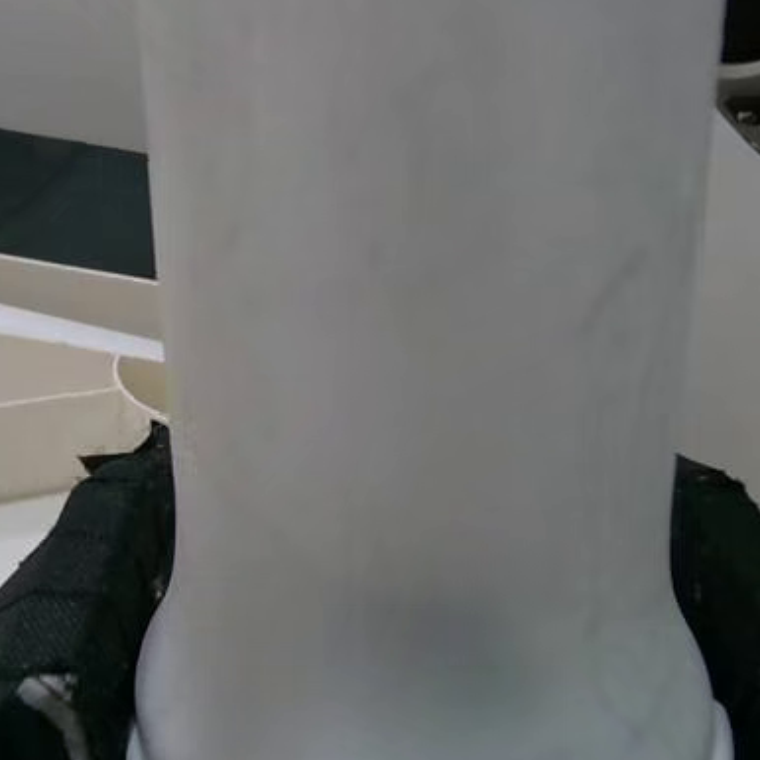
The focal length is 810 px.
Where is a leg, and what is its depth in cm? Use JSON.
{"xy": [432, 404], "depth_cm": 5.3}
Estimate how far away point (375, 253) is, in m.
0.052
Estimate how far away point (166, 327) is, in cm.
6.1
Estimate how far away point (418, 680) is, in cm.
5.6
